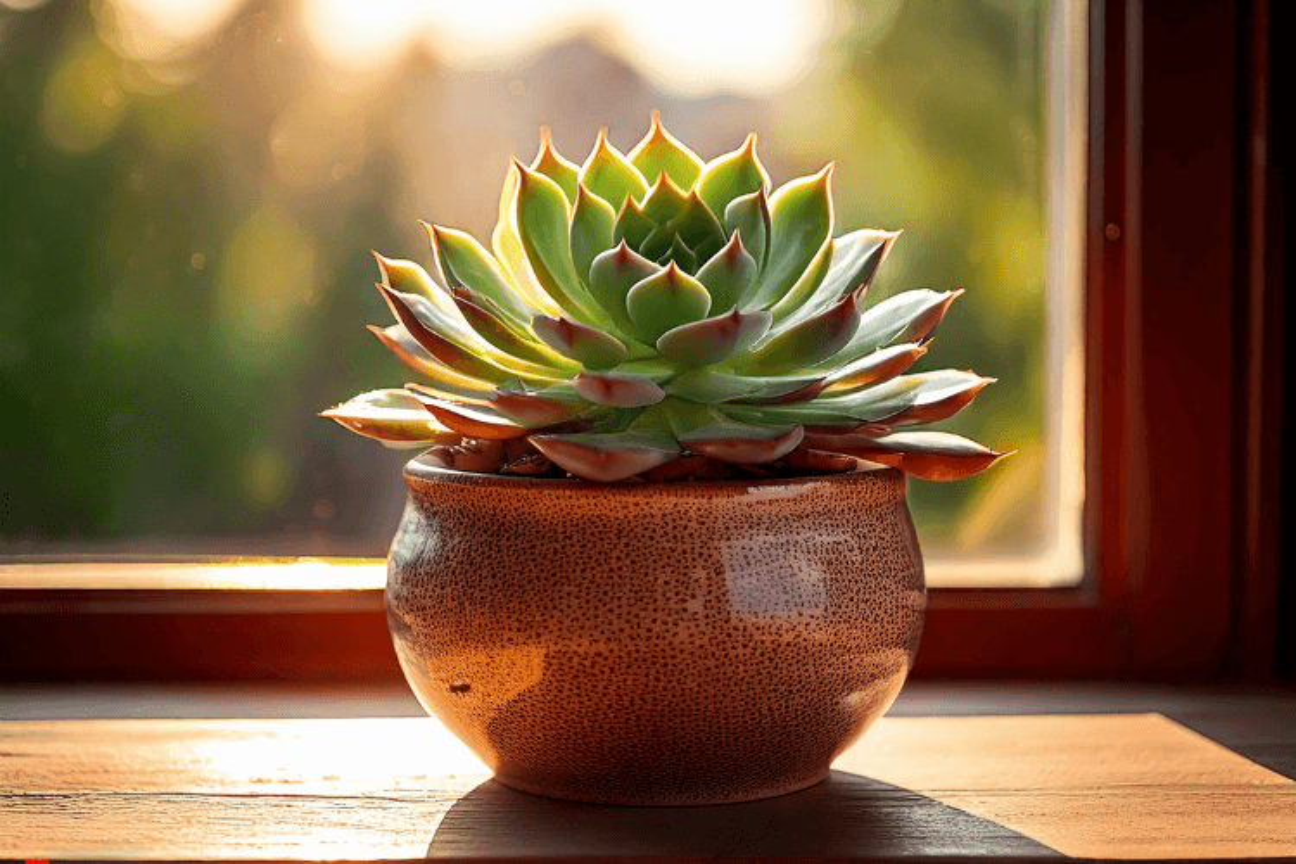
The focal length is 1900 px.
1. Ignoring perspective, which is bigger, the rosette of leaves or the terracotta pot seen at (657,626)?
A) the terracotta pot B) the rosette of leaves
B
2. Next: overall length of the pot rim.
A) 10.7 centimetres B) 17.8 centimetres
A
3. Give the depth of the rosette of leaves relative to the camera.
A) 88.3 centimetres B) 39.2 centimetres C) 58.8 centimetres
B
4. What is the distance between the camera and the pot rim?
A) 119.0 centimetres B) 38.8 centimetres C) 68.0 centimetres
B
